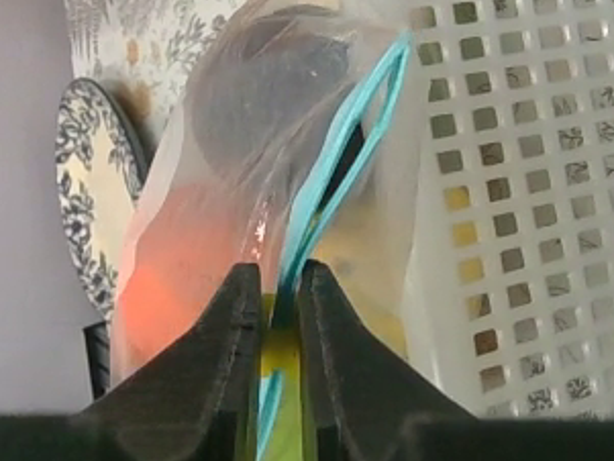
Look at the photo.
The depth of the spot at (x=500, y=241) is 23.3 centimeters.
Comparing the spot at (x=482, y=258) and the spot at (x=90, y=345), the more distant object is the spot at (x=90, y=345).
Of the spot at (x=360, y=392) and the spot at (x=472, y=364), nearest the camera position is the spot at (x=360, y=392).
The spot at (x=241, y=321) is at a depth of 11.4 centimeters.
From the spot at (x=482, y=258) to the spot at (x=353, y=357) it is 14.0 centimeters.
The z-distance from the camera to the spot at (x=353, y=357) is 9.9 centimeters.
